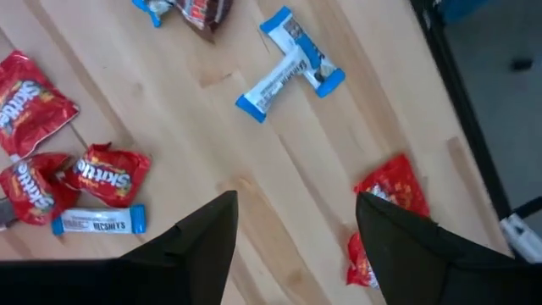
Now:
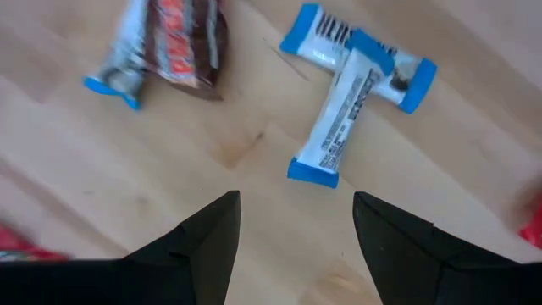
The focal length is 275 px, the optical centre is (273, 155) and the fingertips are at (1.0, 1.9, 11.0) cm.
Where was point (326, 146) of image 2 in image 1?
[263, 94]
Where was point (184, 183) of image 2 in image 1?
[169, 86]
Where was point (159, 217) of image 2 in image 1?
[146, 101]
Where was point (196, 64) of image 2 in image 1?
[206, 15]
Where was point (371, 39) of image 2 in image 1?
[312, 44]
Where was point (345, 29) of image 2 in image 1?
[300, 32]
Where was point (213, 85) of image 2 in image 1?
[212, 32]
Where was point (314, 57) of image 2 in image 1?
[277, 40]
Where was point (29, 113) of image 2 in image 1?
out of view
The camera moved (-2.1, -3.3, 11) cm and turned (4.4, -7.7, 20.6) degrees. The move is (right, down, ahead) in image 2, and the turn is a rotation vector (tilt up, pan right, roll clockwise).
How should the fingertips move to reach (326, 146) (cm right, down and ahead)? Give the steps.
In image 1: (263, 94)
Lens distortion: small
Corrected for the turn = (263, 94) rotated by (-4.4, 7.7, -20.6) degrees = (282, 116)
Shift in x = 282 - 326 = -44 px
Pixels from centre = 282 - 273 = 9 px
Depth = (focal length * move right - pixels from centre * move ahead) / shift = (275 * (-2.1) - 9 * 11) / (-44) = (-577.5 - 99) / (-44) = -676.5 / (-44) = 15.4 cm
Right of the camera = (x - centre x) * depth / focal length = (326 - 273) * 15.4 / 275 = 3.0 cm
Down from the camera = (y - centre y) * depth / focal length = (146 - 155) * 15.4 / 275 = -0.5 cm
From the fingertips = (right, down, depth) - fingertips = (3.0, -0.5, 15.4) - (1.0, 1.9, 11.0) = (2.0, -2.4, 4.4) cm
Between the fingers? no
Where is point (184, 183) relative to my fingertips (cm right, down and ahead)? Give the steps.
In image 1: (169, 86)
Lens distortion: small
Corrected for the turn = (169, 86) rotated by (-4.4, 7.7, -20.6) degrees = (197, 142)
Shift in y = 142 - 183 = -41 px
Pixels from centre = 142 - 155 = -13 px
Depth = (focal length * move down - pixels from centre * move ahead) / shift = (275 * (-3.3) - (-13) * 11) / (-41) = (-907.5 - (-143)) / (-41) = -764.5 / (-41) = 18.6 cm
Right of the camera = (x - centre x) * depth / focal length = (184 - 273) * 18.6 / 275 = -6.0 cm
Down from the camera = (y - centre y) * depth / focal length = (183 - 155) * 18.6 / 275 = 1.9 cm
From the fingertips = (right, down, depth) - fingertips = (-6.0, 1.9, 18.6) - (1.0, 1.9, 11.0) = (-7.0, 0.0, 7.6) cm
Between the fingers? no
